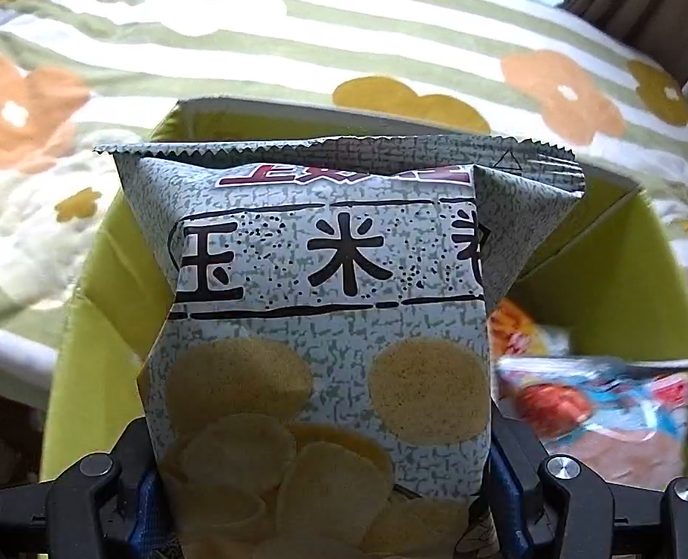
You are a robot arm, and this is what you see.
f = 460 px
Between the pale-green speckled crisp bag located at column 325, row 372 and the flower-patterned striped bed quilt located at column 198, row 22, the one more in the foreground is the pale-green speckled crisp bag.
In the depth comparison of the open yellow-green cardboard box located at column 76, row 342 and the spot at pixel column 98, row 464, the closer one is the spot at pixel column 98, row 464.
Seen from the camera, the spot at pixel column 317, row 554 lies at a depth of 7.5 cm.
In this photo, of the spot at pixel column 296, row 149 and the spot at pixel column 99, row 79, the more distant one is the spot at pixel column 99, row 79.
Measured in 3D, the distance from the open yellow-green cardboard box located at column 76, row 342 to the flower-patterned striped bed quilt located at column 198, row 22 is 74.0 cm.
The estimated depth of the spot at pixel column 582, row 217 from the camera is 28.6 cm.
